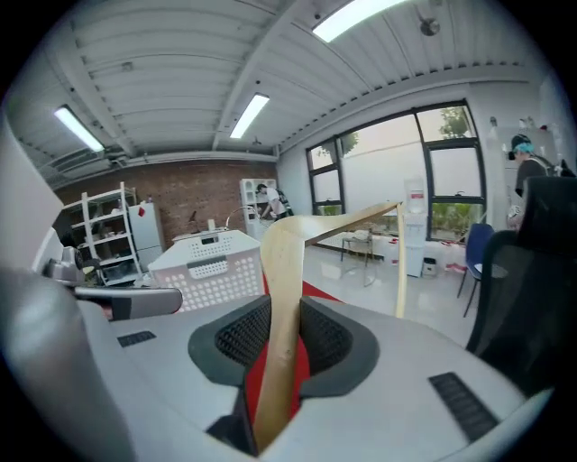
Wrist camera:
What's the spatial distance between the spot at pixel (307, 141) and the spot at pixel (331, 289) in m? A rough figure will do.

I'd say 3.4 m.

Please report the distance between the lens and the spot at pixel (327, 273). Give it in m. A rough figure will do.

The depth is 2.2 m.

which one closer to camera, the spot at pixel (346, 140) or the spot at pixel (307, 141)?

That would be the spot at pixel (346, 140).

